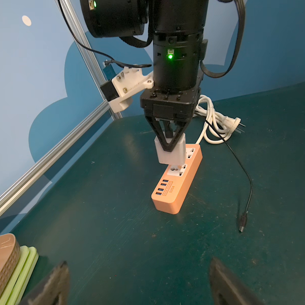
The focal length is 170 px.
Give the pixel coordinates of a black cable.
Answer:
(243, 221)

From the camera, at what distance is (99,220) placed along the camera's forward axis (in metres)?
0.34

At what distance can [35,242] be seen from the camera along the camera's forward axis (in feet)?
1.16

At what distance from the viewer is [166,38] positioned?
0.19 metres

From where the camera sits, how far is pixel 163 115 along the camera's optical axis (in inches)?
8.96

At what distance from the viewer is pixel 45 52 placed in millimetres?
525

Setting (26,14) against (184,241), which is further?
(26,14)

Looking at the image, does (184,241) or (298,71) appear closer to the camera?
(184,241)

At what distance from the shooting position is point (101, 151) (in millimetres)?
565

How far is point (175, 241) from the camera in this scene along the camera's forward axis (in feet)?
0.87

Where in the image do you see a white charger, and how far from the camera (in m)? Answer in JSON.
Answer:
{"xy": [170, 154], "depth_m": 0.313}

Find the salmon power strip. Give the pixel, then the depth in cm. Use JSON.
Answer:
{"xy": [174, 190], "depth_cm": 30.2}

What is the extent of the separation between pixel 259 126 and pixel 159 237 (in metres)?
0.31

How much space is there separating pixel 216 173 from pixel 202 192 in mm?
51

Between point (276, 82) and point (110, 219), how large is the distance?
531mm

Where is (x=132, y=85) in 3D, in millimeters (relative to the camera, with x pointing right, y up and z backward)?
(-31, 91, -258)

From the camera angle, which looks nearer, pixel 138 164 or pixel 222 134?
pixel 222 134

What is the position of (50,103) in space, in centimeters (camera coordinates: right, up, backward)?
(-33.6, 14.8, -53.9)

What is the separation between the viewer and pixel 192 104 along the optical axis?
0.689 ft

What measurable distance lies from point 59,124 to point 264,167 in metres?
0.58
